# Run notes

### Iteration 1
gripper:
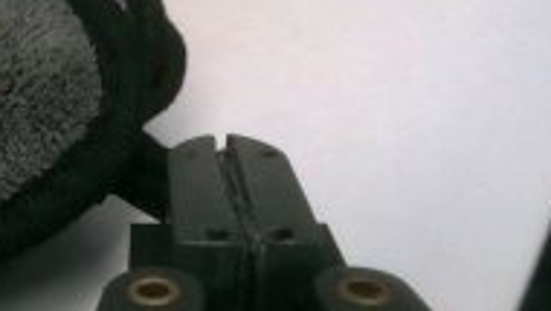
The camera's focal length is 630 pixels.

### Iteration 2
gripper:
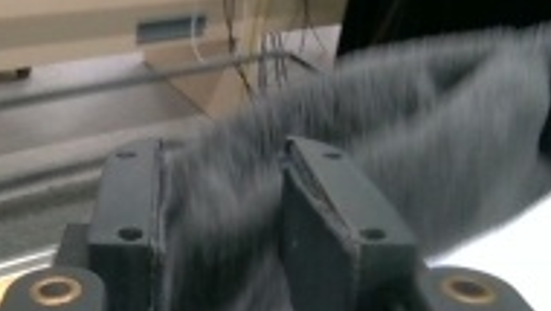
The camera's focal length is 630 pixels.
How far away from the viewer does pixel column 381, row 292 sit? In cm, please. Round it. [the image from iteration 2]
Around 8cm.
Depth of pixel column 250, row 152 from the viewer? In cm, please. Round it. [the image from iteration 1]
Around 10cm.
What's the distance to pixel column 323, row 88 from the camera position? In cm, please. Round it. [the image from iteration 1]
Around 18cm.
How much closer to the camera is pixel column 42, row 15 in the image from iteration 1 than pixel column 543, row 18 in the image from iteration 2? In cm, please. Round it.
147cm.
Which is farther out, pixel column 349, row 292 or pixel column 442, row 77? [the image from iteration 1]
Pixel column 442, row 77.
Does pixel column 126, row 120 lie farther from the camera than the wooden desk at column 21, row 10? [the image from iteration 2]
Yes.
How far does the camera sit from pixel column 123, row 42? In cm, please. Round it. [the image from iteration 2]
Around 161cm.
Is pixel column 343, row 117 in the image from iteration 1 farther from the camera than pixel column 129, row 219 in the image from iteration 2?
Yes.
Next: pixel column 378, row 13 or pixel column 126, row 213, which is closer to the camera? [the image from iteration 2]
Pixel column 126, row 213.
